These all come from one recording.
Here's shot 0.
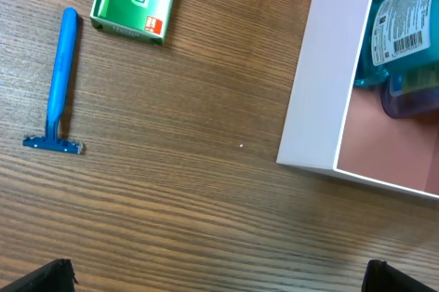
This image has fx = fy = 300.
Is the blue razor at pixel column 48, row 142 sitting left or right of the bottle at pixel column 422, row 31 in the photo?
left
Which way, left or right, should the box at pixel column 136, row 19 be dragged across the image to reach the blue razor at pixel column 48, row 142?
left
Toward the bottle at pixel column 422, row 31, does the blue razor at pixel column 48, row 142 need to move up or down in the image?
up
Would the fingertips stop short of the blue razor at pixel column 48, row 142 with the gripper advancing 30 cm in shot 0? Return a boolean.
false
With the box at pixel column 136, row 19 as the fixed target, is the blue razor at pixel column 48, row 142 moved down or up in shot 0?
up
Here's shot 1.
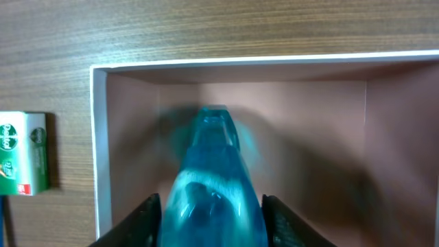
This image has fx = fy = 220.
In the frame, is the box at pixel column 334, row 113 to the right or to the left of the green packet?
right
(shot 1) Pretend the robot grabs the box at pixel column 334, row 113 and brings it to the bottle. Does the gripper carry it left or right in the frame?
left
